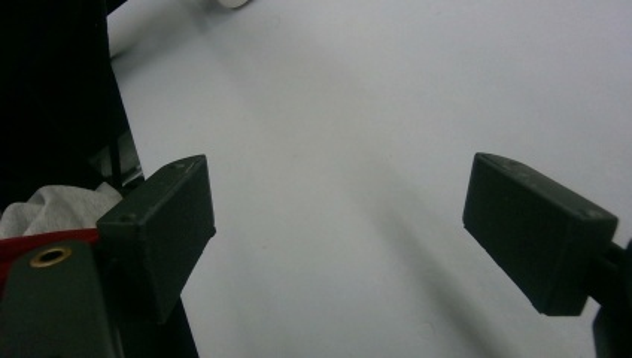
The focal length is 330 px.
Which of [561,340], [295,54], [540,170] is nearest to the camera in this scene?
[561,340]

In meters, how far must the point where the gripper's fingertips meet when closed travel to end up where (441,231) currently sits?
0.067

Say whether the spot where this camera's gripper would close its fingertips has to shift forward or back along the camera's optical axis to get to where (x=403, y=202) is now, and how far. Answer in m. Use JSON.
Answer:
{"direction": "forward", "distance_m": 0.055}

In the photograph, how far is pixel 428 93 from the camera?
0.646ft

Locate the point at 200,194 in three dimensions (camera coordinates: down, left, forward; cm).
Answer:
(0.5, 3.4, 9.5)

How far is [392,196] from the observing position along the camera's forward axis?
0.171 m

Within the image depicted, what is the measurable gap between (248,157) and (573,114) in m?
0.186

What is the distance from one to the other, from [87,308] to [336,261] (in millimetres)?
122

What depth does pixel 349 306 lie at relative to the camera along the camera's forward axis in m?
0.150

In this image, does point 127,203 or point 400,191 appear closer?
point 127,203

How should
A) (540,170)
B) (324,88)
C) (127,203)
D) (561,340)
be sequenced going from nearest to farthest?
(127,203)
(561,340)
(540,170)
(324,88)

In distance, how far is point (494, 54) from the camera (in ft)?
0.638

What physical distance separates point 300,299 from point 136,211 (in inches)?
4.27

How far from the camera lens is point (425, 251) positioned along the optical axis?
15.0 centimetres

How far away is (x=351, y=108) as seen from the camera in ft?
0.700

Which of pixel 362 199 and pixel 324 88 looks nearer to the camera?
pixel 362 199

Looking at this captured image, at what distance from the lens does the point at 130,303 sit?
2.80 inches

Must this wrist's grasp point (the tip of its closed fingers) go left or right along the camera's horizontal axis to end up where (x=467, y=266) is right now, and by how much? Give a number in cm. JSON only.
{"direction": "right", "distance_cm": 5.7}

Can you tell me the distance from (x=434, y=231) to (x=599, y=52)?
0.435ft

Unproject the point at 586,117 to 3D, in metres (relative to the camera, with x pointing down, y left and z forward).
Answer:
(-0.030, -0.131, 0.156)

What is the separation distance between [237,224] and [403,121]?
0.117 m

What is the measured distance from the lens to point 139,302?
71mm

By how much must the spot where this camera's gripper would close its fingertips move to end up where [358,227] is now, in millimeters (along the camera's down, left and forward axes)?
(19, -14, 56)

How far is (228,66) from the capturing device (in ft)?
0.953

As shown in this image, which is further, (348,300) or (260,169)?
(260,169)

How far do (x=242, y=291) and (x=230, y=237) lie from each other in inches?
1.37

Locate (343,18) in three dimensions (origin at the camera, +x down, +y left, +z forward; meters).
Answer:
(-0.132, -0.023, 0.266)
